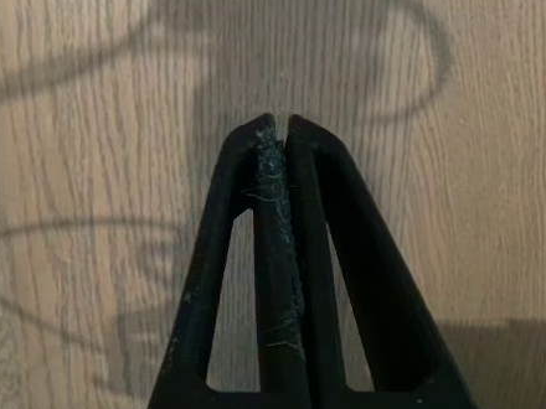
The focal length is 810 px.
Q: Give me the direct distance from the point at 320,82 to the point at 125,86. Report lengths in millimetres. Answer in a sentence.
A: The distance of the point at 320,82 from the point at 125,86 is about 113 mm.
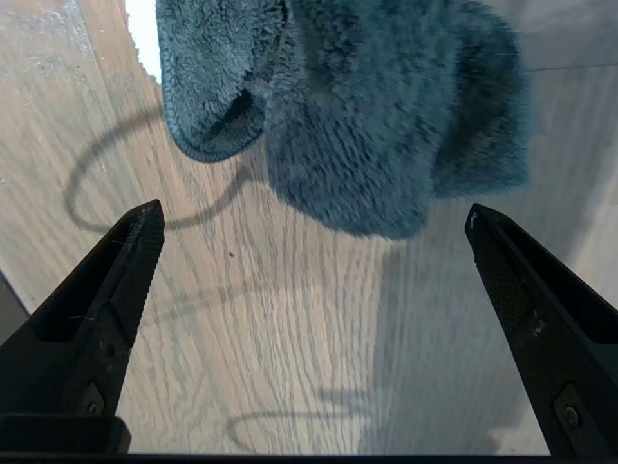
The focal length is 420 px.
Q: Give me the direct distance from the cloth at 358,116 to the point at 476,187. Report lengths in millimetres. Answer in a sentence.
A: The distance of the cloth at 358,116 from the point at 476,187 is about 86 mm.
